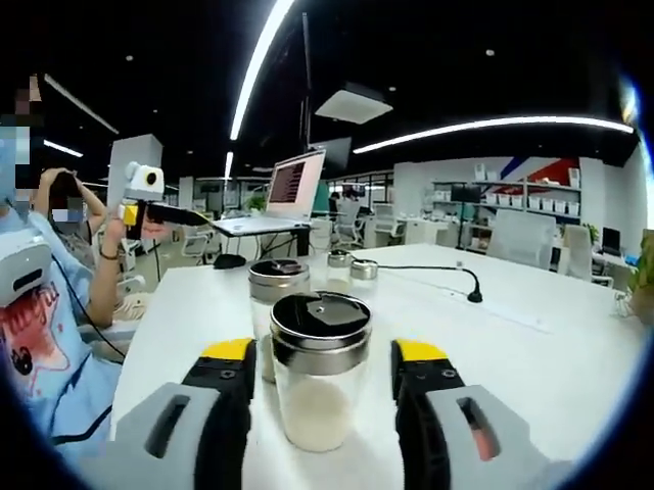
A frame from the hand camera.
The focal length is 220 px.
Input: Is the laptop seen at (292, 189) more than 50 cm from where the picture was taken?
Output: yes
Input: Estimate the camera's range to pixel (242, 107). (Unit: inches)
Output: 105.0 in
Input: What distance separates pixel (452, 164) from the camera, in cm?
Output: 434.2 cm
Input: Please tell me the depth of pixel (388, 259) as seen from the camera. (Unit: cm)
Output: 72.7 cm
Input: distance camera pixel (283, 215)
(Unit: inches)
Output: 30.2 in
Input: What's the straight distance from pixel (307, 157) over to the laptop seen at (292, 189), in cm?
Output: 12.6 cm
